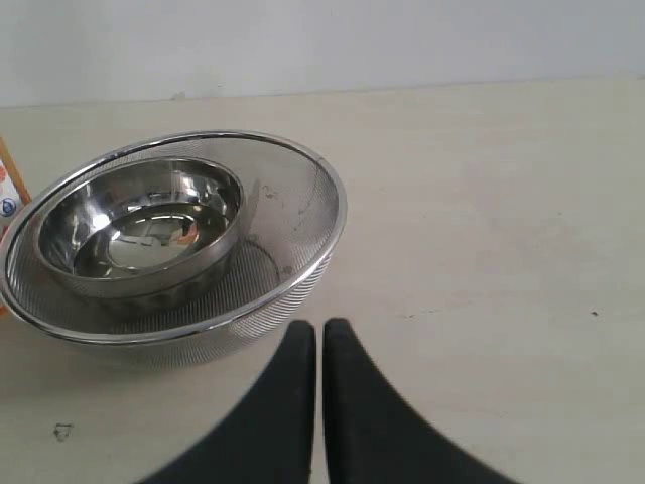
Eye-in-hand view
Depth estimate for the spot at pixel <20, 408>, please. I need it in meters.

0.305 meters

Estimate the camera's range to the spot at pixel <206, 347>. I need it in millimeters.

263 millimeters

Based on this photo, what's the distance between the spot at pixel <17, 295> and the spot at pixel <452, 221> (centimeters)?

32.0 centimeters

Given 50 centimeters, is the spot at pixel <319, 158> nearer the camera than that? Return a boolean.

True

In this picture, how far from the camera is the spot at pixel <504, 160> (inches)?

19.6 inches

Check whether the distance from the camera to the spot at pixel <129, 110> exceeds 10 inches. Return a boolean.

True

